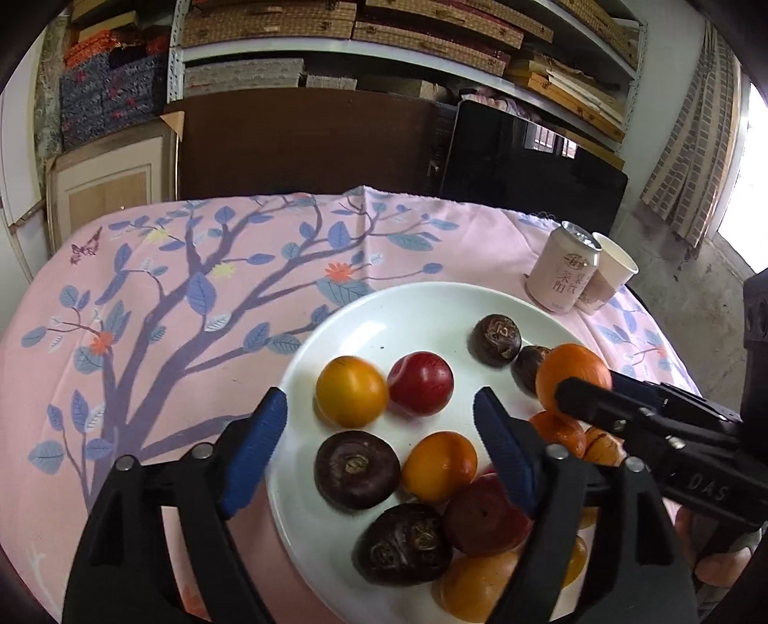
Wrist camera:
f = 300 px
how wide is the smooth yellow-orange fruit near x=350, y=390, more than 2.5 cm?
Yes.
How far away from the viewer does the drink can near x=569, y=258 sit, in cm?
25.2 cm.
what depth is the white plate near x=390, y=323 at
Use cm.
20.9 cm.
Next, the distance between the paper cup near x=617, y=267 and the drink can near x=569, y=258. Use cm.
7.4 cm.
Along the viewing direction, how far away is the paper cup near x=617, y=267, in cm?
24.9 cm.
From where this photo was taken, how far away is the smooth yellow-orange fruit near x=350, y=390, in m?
0.144 m.
